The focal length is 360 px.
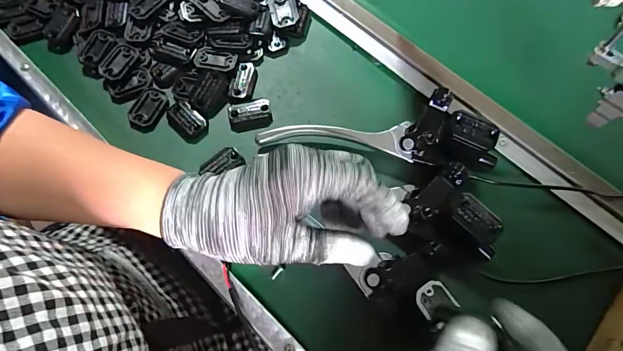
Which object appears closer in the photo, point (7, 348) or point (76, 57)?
point (7, 348)

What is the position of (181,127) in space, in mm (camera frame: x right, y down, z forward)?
(-125, -46, 351)

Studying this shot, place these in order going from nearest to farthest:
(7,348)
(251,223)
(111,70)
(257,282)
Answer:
(7,348)
(251,223)
(257,282)
(111,70)

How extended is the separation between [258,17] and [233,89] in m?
0.086

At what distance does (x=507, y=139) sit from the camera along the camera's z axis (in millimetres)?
347

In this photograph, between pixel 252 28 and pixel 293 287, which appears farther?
pixel 252 28

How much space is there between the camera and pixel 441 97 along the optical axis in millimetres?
324

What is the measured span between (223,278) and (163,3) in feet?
0.969

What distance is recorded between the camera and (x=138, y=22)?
38.1 centimetres

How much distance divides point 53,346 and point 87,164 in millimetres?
119

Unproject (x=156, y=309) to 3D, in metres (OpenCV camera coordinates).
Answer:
(-0.143, 0.123, 0.336)

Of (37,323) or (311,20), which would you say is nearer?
(37,323)

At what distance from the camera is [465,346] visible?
0.189 metres

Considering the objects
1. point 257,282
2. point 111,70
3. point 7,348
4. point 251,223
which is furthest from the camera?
point 111,70

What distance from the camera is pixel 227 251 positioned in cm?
21.8

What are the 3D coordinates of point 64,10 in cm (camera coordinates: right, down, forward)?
(-26.6, -17.8, 39.2)

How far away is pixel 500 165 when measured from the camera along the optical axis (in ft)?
1.106

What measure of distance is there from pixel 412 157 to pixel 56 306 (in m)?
0.274

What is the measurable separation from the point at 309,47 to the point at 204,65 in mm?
111

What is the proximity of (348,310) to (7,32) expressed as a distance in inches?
17.92

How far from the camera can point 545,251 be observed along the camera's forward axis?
0.316 meters

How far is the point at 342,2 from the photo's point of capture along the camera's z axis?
40.6 cm

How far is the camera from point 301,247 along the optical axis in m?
0.221
